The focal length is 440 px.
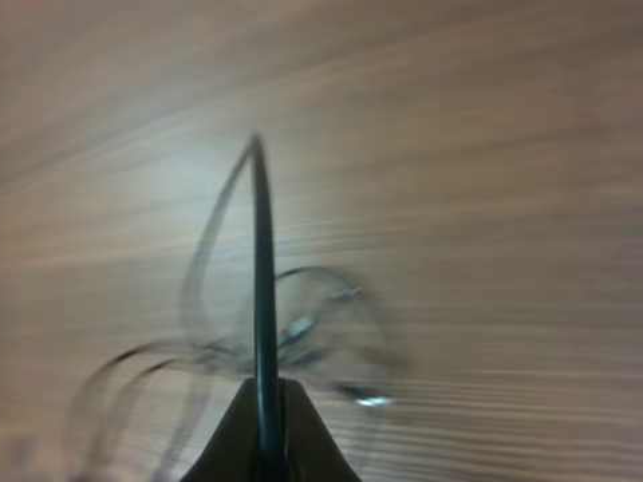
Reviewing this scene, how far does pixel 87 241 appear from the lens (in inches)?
19.86

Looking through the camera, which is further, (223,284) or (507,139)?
(223,284)

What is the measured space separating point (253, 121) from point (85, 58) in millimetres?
259

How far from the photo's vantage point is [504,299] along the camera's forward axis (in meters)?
0.347

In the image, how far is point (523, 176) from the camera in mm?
340

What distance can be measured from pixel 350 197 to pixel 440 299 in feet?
0.371

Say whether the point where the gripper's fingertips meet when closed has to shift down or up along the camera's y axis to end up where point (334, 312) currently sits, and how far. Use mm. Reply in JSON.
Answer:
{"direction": "down", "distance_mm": 30}

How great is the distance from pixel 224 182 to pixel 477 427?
1.023 ft

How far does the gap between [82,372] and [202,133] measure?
13.29 inches

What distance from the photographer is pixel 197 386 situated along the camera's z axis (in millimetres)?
451

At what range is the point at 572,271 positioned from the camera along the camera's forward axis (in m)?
0.331

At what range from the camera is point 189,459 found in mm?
458

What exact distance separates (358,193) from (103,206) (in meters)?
0.310

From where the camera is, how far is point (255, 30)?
1.365ft

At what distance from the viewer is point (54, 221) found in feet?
1.725

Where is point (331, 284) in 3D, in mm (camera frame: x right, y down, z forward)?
(8, 39, 395)

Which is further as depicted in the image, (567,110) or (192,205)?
(192,205)

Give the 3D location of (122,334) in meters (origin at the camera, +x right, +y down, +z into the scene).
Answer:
(-0.234, 0.109, 0.487)

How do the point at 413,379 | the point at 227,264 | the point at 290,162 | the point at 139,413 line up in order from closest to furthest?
the point at 413,379
the point at 290,162
the point at 227,264
the point at 139,413

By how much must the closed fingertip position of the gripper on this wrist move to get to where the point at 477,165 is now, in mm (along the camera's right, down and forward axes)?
(130, -93, 256)

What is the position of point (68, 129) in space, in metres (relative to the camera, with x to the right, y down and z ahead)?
(-0.317, -0.141, 0.511)

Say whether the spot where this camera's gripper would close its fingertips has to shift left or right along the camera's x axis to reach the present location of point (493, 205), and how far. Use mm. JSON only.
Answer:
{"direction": "right", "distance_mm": 141}

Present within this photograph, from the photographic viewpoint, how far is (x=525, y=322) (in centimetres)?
34.3

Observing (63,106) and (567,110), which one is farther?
(63,106)

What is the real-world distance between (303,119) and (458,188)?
0.150 m

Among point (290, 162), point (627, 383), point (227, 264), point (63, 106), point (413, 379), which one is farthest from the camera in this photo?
point (63, 106)

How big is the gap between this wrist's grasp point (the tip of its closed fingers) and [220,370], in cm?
37.2
